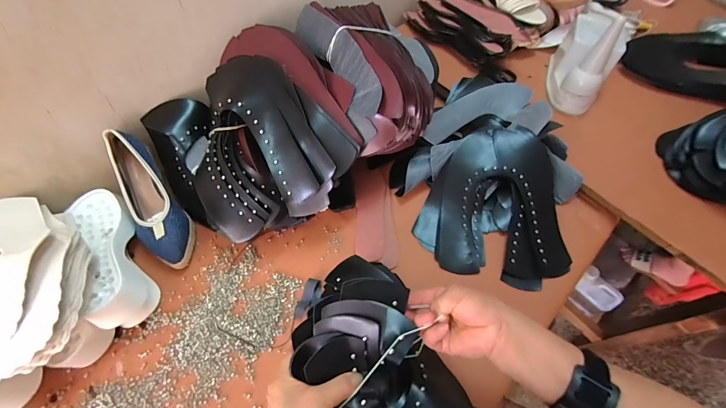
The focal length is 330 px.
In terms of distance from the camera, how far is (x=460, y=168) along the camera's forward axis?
0.609m

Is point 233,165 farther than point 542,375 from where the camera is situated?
Yes

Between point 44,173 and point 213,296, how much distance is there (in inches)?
12.36

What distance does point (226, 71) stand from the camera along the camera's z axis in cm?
51.8

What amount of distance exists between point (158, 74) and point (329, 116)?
29.5cm

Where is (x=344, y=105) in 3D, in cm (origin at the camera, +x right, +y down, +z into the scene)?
(-2.8, -15.2, 50.7)

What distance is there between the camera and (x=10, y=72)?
1.340ft

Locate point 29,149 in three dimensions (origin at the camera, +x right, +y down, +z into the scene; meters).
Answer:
(-0.475, -0.077, 0.467)

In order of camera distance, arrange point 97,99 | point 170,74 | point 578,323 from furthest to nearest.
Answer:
point 578,323
point 170,74
point 97,99

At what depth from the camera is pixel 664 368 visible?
1099 millimetres

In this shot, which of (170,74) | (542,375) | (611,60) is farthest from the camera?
(611,60)

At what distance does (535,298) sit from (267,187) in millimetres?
472

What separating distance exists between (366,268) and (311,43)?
402 millimetres

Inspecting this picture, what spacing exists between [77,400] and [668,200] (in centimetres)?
105.1

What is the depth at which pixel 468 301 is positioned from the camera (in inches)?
13.47

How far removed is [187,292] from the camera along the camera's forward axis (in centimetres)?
52.1

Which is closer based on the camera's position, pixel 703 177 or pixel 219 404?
pixel 219 404

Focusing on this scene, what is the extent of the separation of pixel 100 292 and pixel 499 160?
652mm

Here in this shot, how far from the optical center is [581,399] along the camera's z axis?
0.285 meters

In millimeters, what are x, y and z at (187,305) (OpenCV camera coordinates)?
(-274, 158, 511)

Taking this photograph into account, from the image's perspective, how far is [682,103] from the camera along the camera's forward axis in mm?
731

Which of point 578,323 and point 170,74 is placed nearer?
point 170,74

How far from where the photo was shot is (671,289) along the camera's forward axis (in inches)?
44.24
